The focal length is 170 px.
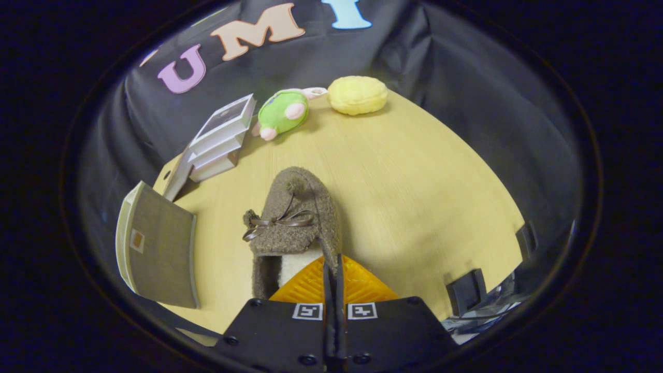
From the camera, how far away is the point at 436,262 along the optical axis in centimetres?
19.2

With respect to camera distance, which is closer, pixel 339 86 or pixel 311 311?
pixel 311 311

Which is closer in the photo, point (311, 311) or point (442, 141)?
point (311, 311)

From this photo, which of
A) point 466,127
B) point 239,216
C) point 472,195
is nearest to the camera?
point 472,195

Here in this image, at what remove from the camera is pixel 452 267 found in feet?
0.59

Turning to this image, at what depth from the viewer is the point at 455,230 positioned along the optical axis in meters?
0.21

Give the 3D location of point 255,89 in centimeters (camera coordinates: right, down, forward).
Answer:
(-35.9, -53.1, 55.8)

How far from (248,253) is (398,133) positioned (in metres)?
0.42

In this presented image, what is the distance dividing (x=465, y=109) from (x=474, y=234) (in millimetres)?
713

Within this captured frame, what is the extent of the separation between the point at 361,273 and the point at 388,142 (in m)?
0.32

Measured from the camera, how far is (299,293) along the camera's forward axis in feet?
0.28

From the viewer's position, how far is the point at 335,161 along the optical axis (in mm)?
335

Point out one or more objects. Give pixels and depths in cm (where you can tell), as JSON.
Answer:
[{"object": "green plush toy", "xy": [283, 112], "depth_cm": 34.5}, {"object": "round wooden table", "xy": [414, 197], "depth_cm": 25.9}, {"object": "brown fuzzy shoe", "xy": [295, 217]}, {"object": "grey-brown storage box", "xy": [158, 248]}, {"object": "yellow plush cushion", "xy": [357, 95], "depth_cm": 35.1}]

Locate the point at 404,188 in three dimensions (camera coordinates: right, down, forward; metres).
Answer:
(0.118, -0.009, 0.273)

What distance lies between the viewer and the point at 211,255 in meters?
0.26

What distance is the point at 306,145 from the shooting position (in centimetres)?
37.6

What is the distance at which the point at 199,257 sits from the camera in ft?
0.83

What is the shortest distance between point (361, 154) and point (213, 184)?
38.0 cm
